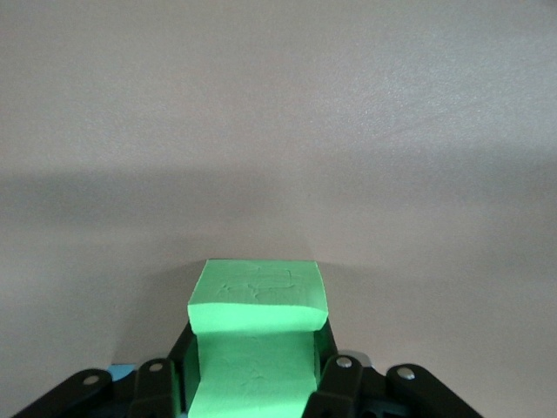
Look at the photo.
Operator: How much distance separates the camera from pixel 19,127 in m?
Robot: around 0.181 m
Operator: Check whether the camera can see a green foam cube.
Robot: yes
